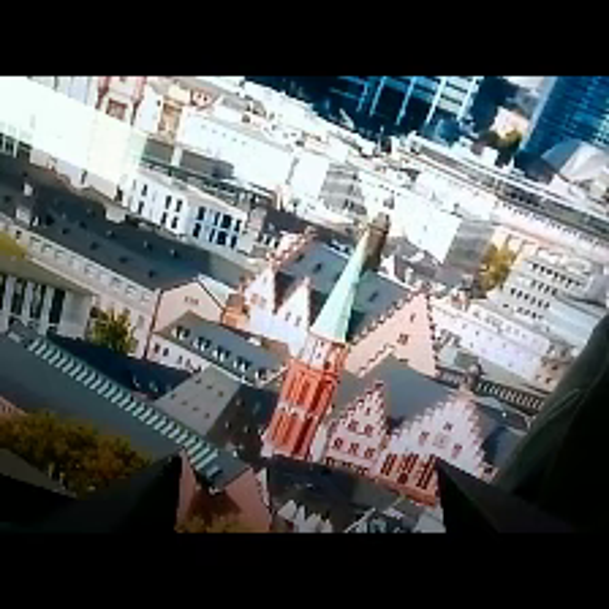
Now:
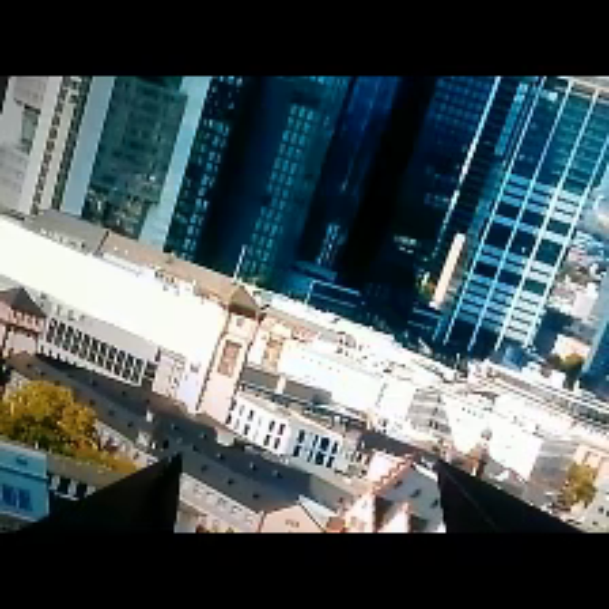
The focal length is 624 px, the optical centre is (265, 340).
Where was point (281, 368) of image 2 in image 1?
[179, 139]
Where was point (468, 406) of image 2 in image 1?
[386, 183]
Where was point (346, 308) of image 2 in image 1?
[253, 64]
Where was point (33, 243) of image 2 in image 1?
out of view
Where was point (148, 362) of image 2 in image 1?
[21, 130]
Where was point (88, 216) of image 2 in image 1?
out of view
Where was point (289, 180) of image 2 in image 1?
out of view
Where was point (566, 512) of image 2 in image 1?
[481, 298]
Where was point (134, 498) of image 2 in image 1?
on the gripper
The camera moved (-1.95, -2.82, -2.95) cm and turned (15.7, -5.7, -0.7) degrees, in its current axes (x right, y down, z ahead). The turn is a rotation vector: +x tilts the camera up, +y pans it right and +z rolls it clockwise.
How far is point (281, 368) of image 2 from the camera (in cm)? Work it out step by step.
In image 1: (179, 139)
Lens distortion: small
Corrected for the turn = (179, 139) rotated by (-15.7, 5.7, 0.7) degrees = (246, 317)
Shift in y = 317 - 368 = -51 px
Pixels from centre = 317 - 340 = -23 px
Depth = (focal length * move down - pixels from centre * move ahead) / shift = (624 * (-2.82) - (-23) * (-2.95)) / (-51) = (-1759.68 - 67.85) / (-51) = -1827.53 / (-51) = 35.8 cm
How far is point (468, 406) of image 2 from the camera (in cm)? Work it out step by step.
In image 1: (386, 183)
Lens distortion: small
Corrected for the turn = (386, 183) rotated by (-15.7, 5.7, 0.7) degrees = (448, 358)
Shift in y = 358 - 406 = -48 px
Pixels from centre = 358 - 340 = 18 px
Depth = (focal length * move down - pixels from centre * move ahead) / shift = (624 * (-2.82) - 18 * (-2.95)) / (-48) = (-1759.68 - (-53.1)) / (-48) = -1706.58 / (-48) = 35.6 cm
